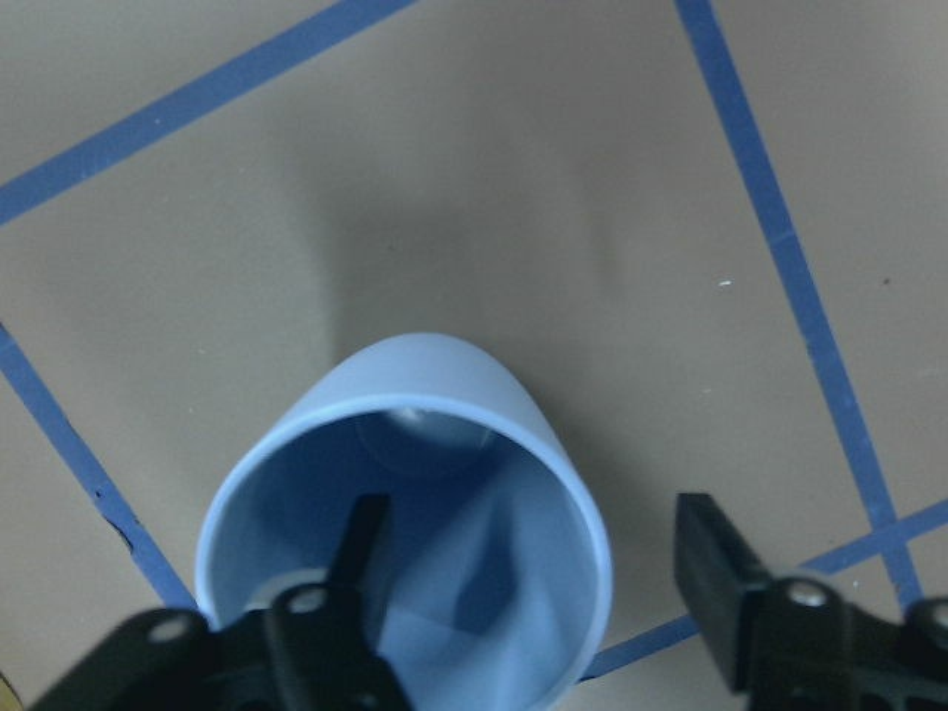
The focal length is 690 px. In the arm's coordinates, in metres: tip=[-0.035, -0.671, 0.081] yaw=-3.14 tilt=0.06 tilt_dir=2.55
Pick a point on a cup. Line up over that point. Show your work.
Cup: pixel (419, 421)
Where the gripper would land: (513, 412)
Error right in the image: about -0.031 m
Error up in the image: about -0.002 m
Image right, in the arm's axes = (cos(yaw), sin(yaw)) = (cos(-3.14), sin(-3.14)) = (-1.000, -0.002)
Image up, in the arm's axes = (-sin(yaw), cos(yaw)) = (0.002, -1.000)
Move = error right * image right + error up * image up = -0.031 * (-1.000, -0.002) + (-0.002) * (0.002, -1.000) = (0.031, 0.002) m
Goal = tip + move = (-0.035, -0.671) + (0.031, 0.002) = (-0.004, -0.669) m
Length of the move = sqrt(0.031^2 + 0.002^2) = 0.031 m
Already lined up (within 0.02 m)? 0.031 >= 0.02, so no
